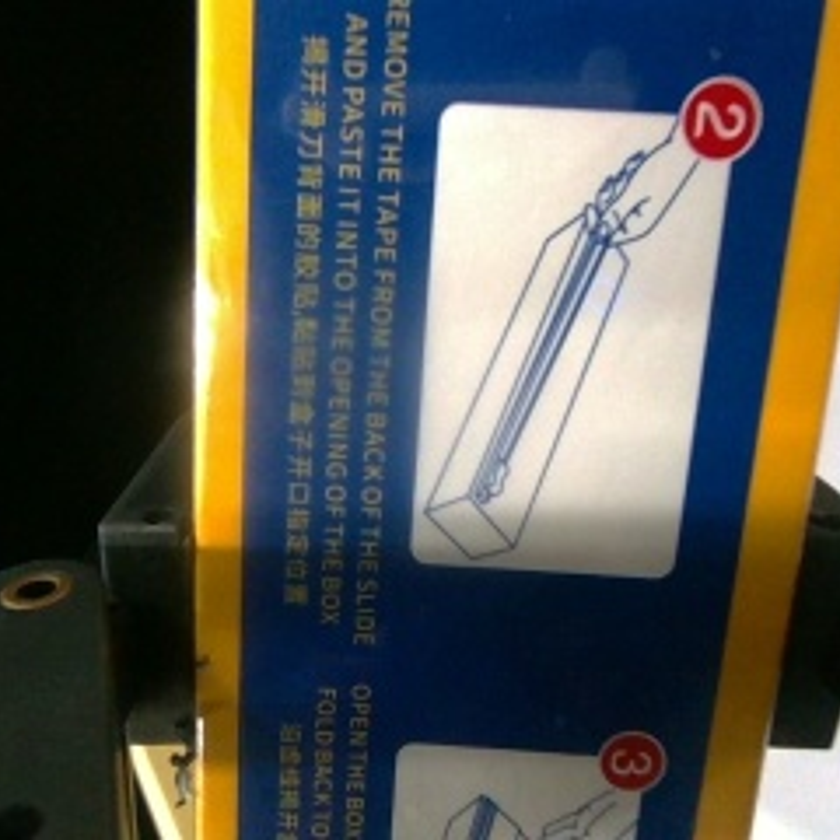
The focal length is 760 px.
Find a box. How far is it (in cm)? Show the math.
Position in the image: (530, 187)
Edge pixels: (197, 415), (816, 421)
Apparent span = sqrt((816 - 197)^2 + (421 - 415)^2) = 619 px
Real span: about 5.6 cm
Distance = focal length * real span / apparent span = 760 * 5.6 / 619 = 6.9 cm
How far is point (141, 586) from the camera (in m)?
0.074
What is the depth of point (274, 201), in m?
0.065
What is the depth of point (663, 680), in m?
0.074
